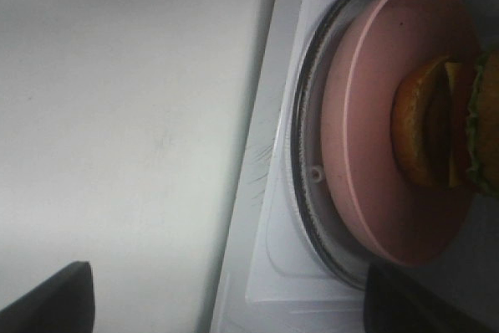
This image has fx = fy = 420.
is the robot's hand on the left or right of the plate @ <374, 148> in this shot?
Left.
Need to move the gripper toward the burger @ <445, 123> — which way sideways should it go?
Right.
